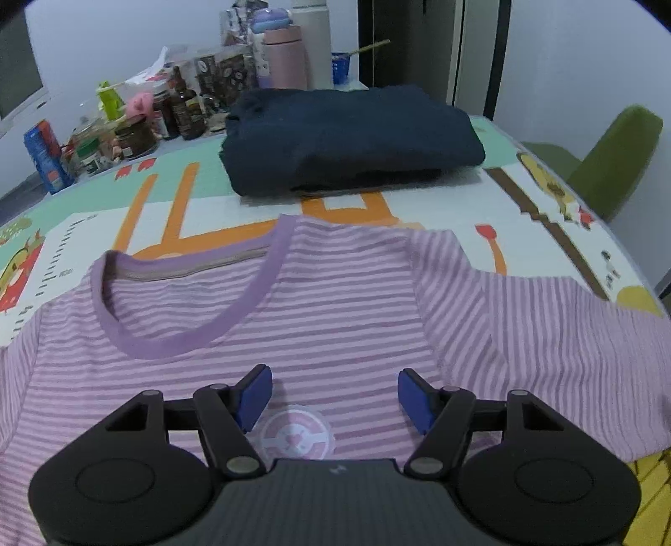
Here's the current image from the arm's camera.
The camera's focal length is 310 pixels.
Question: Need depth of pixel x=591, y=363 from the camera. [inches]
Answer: 6.4 inches

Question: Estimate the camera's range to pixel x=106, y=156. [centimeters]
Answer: 43.5 centimeters

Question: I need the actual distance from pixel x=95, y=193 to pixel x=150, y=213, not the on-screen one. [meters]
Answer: 0.194 meters

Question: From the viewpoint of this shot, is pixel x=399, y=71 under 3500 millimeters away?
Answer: Yes

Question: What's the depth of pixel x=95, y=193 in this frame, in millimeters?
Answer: 385 millimeters

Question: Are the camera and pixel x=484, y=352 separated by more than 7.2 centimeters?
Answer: Yes

